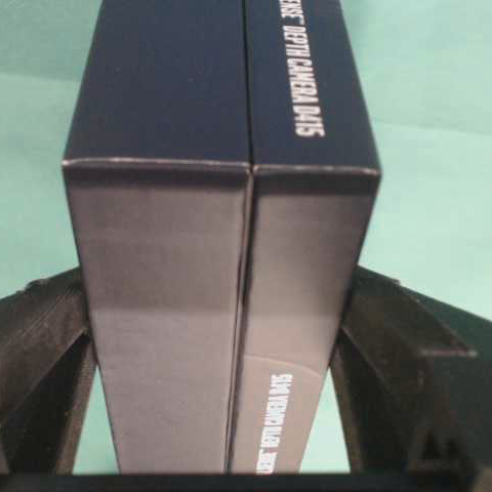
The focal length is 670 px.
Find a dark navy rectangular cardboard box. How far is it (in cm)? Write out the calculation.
Location: (215, 235)
Opposite edges: (75, 236), (364, 236)
Span in the image = 364 - 75 = 289 px
Physical span ≈ 4.5 cm
Distance = focal length · physical span / span in the image = 670 · 4.5 / 289 = 10.4 cm
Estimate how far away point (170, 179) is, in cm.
9.4
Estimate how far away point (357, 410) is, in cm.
12.6
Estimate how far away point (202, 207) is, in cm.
9.8
